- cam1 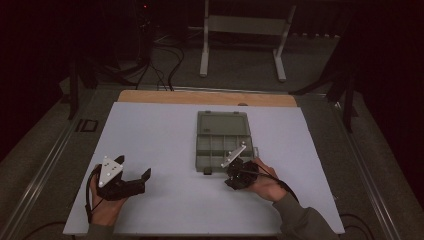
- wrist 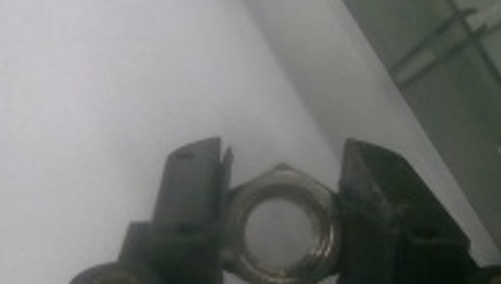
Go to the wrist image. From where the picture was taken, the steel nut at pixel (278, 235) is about 99 mm away.
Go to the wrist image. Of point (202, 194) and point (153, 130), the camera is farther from point (153, 130).
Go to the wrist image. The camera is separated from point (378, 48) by 137 mm.
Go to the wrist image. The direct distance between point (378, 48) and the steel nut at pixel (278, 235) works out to 57 mm.
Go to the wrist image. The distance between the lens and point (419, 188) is 87 mm.
